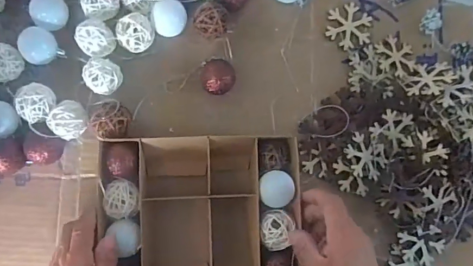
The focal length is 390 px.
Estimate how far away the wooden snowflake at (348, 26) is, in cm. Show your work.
Opposite edges: (348, 2), (348, 50)
True span ≈ 5.6 cm
Span in the image = 50 - 2 = 48 px
Depth = focal length * true span / span in the image = 390 * 5.6 / 48 = 45.5 cm
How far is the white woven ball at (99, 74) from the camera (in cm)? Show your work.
Opposite edges: (81, 76), (123, 76)
True span ≈ 4.5 cm
Span in the image = 123 - 81 = 42 px
Depth = focal length * true span / span in the image = 390 * 4.5 / 42 = 41.8 cm
